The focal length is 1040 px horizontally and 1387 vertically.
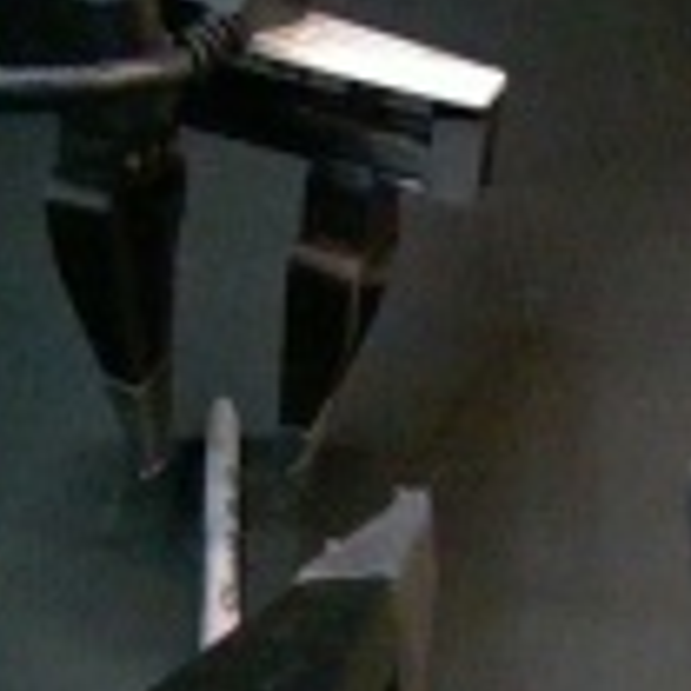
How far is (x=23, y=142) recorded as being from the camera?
49.4 cm

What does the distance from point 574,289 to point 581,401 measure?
4.4 cm

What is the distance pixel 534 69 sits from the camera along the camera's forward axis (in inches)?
19.47

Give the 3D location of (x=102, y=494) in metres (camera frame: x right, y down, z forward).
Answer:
(-0.085, 0.040, 0.393)

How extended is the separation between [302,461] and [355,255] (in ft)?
0.311

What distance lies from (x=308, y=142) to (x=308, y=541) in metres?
0.124

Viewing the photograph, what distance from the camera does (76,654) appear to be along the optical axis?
0.362m

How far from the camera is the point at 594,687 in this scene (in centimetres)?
33.5

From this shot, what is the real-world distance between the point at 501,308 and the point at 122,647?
0.563 ft

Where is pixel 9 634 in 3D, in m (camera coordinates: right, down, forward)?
(-0.109, 0.072, 0.369)

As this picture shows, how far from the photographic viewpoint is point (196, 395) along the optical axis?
41.3 cm

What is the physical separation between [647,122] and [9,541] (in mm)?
297

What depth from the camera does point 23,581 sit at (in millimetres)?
379

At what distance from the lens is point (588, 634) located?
1.130 feet

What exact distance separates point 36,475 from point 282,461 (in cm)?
8.8

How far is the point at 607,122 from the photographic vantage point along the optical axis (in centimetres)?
47.2

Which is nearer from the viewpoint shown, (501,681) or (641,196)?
(501,681)

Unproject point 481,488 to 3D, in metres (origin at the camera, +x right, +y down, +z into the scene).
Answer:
(0.050, 0.039, 0.379)

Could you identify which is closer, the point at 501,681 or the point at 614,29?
the point at 501,681

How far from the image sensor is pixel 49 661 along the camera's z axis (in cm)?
36.2
